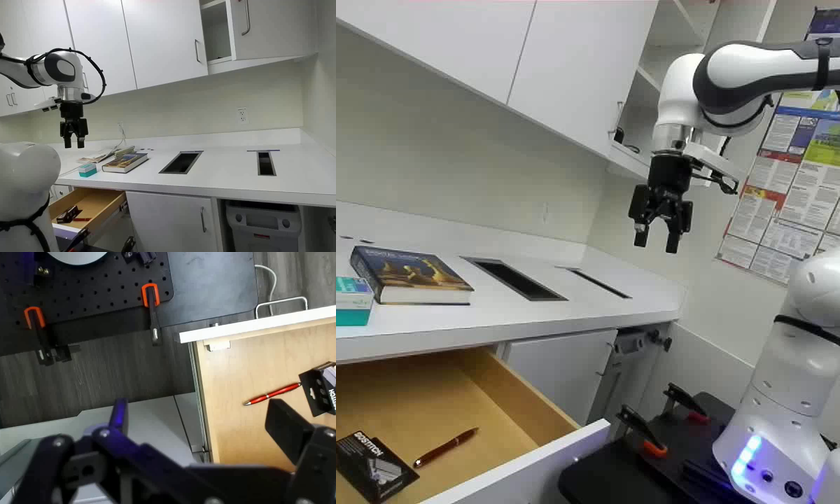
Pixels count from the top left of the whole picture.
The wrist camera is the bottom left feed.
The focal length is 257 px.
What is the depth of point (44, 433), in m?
1.264
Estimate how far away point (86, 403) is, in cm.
132.2
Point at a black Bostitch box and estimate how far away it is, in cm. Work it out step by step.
Position in the image: (328, 390)
Endpoints: (316, 366), (335, 415)
Span in the image = √((335 − 316)² + (415 − 366)²) = 53 px
Real span ≈ 11.2 cm
Depth = focal length × real span / span in the image = 257 × 11.2 / 53 = 54.3 cm
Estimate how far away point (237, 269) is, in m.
0.465
